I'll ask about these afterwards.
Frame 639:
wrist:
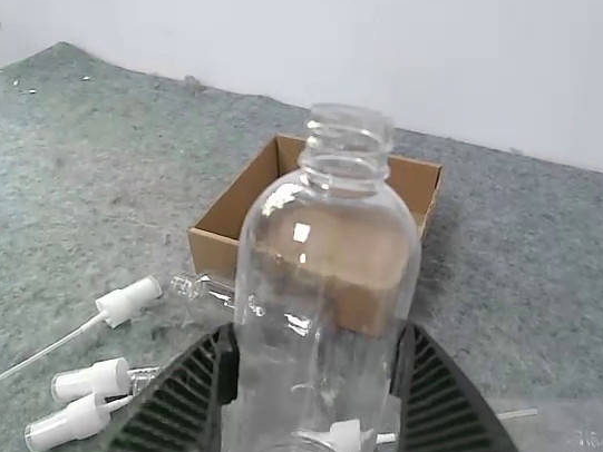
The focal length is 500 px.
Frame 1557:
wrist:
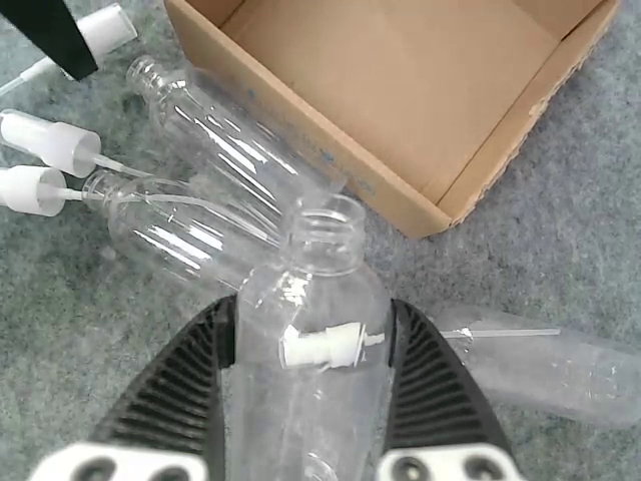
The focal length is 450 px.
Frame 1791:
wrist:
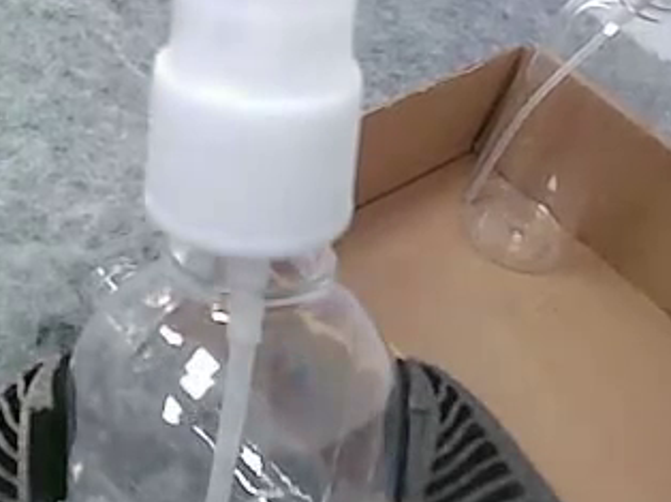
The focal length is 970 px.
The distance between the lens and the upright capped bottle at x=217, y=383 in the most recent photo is 4.6in.
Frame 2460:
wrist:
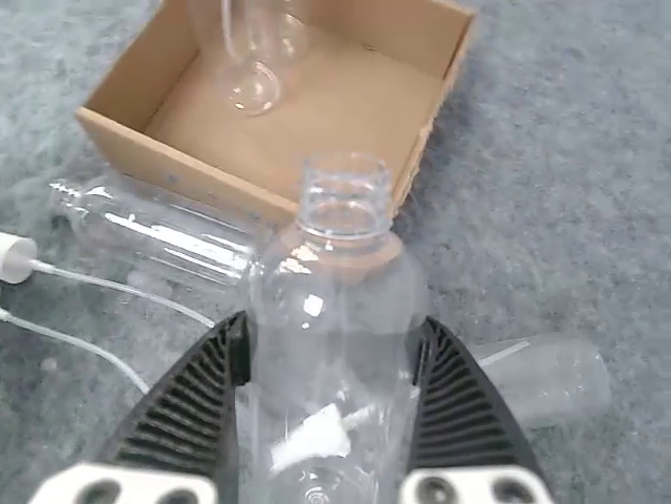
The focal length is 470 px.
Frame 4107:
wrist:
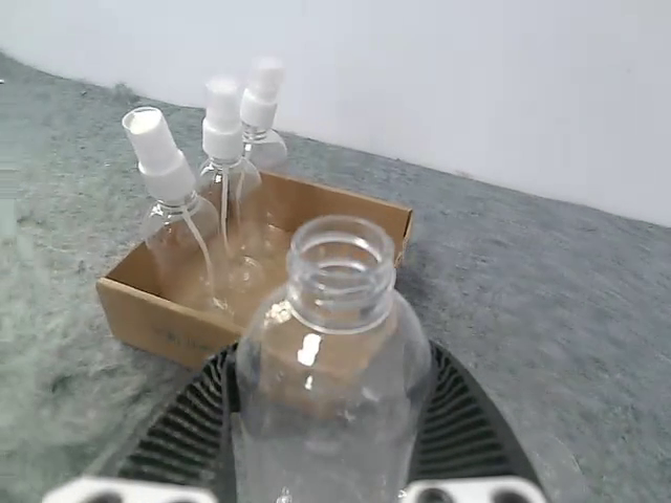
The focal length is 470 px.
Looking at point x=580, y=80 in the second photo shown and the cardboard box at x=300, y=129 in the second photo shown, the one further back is point x=580, y=80 in the second photo shown.
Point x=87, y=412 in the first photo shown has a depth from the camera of 11.9in.
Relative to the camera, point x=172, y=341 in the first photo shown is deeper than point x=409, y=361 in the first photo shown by 9.1in.
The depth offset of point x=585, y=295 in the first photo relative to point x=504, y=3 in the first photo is -4.2in.
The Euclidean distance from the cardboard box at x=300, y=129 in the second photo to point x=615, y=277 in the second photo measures 7.3in.
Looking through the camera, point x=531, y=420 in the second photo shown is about 9.2in away.
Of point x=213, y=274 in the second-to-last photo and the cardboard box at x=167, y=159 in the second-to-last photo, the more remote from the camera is point x=213, y=274 in the second-to-last photo.
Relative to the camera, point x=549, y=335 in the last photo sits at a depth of 12.1in.
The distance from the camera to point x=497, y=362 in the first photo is 13.7in.
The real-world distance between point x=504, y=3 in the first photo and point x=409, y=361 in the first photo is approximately 19.4in.
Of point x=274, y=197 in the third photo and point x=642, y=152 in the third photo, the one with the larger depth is point x=642, y=152 in the third photo.
